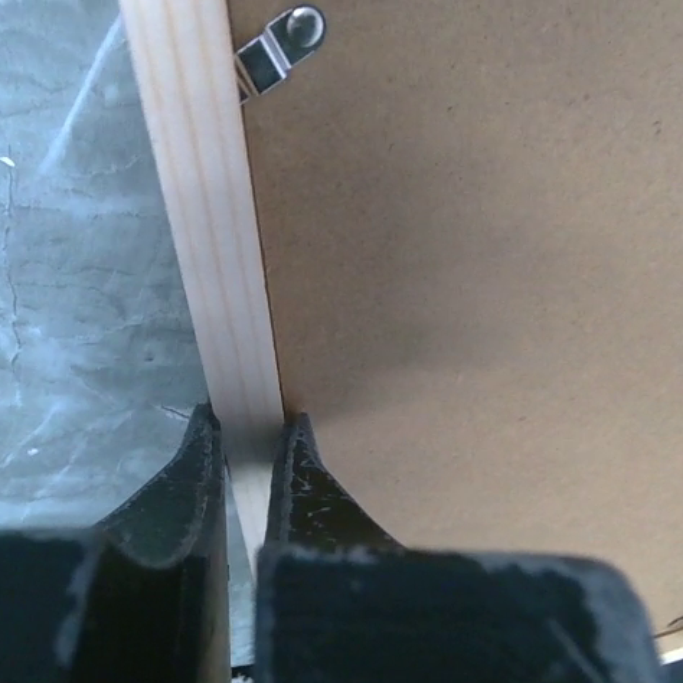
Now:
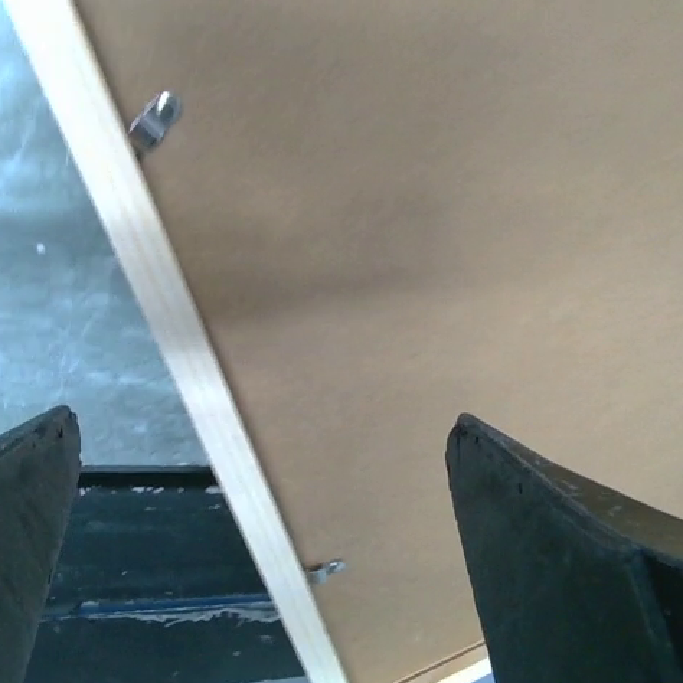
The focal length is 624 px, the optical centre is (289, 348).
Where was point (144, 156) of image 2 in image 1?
moved
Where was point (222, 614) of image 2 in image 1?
out of view
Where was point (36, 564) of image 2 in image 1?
on the gripper
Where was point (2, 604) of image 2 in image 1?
on the gripper
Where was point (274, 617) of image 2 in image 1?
out of view
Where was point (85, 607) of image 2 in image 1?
out of view
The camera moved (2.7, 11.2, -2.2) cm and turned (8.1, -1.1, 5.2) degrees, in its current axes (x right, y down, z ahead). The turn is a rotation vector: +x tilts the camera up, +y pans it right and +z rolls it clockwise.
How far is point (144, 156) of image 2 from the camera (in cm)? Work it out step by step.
Same point in image 1: it moved, so can't triangulate
Estimated depth ≈ 17.7 cm
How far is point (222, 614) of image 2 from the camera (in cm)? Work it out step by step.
Same point in image 1: out of view, so can't triangulate
Estimated depth ≈ 27.7 cm
